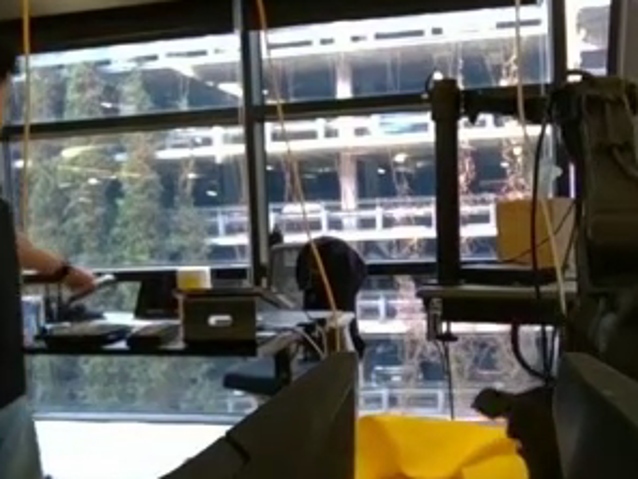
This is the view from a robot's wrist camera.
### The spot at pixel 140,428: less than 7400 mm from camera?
yes

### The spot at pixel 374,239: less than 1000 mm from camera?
no

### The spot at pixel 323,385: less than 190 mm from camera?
yes

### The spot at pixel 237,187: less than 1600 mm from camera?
no

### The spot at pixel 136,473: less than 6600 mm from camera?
yes

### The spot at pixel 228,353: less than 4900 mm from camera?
yes

